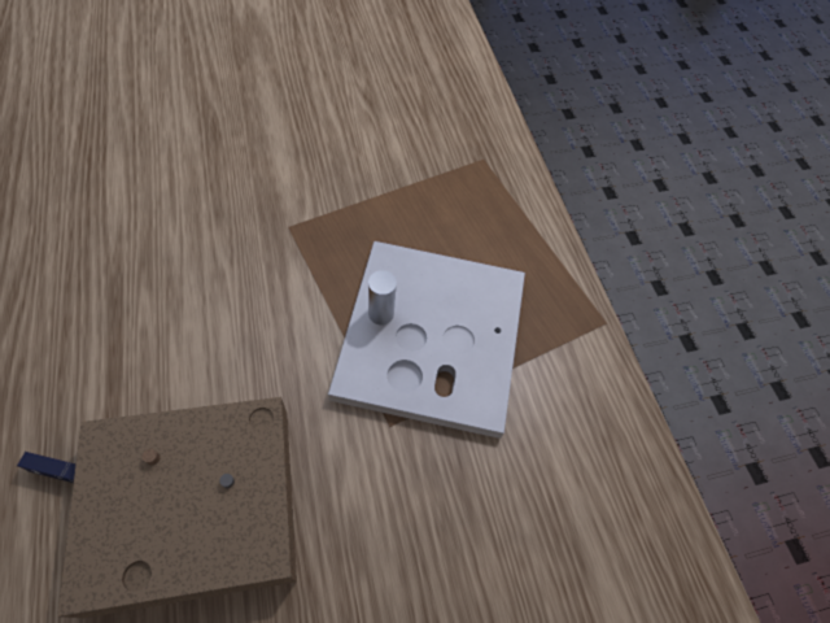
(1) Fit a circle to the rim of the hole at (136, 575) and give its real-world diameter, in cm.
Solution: 2.4
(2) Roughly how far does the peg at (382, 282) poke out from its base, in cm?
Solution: 7.0
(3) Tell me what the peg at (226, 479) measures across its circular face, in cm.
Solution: 1.2
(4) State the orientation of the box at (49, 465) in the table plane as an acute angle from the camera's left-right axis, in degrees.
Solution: 13
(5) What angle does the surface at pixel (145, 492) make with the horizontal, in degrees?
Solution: 0
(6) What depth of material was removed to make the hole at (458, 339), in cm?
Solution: 0.4
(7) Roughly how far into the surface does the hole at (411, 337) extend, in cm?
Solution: 0.7
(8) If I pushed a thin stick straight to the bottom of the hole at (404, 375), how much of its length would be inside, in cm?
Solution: 1.0
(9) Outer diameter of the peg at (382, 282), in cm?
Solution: 3.0
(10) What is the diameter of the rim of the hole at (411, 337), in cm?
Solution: 3.7
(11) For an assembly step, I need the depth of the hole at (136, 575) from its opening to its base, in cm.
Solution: 0.7
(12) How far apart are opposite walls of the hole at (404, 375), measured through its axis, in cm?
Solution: 4.0
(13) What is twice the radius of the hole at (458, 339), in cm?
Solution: 3.8
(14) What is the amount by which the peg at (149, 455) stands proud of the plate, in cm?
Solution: 1.1
